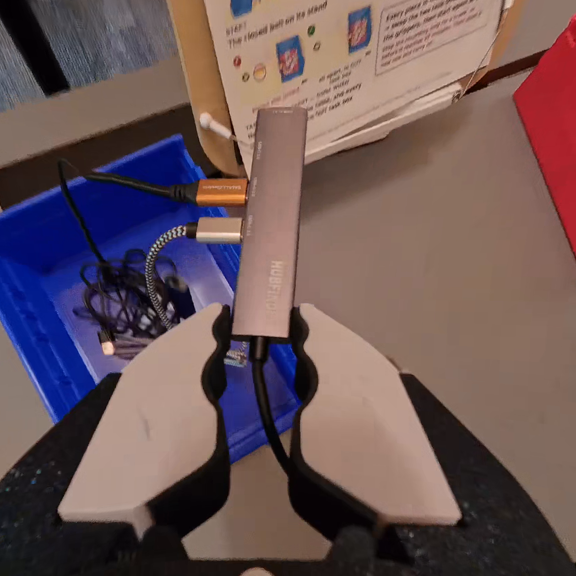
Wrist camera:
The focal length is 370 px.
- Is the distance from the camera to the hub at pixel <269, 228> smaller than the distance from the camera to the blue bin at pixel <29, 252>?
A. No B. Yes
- B
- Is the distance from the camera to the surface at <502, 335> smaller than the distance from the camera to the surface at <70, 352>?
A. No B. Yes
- A
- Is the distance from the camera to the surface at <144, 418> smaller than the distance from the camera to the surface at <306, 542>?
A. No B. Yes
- B
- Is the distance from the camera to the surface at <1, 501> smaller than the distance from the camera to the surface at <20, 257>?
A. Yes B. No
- A
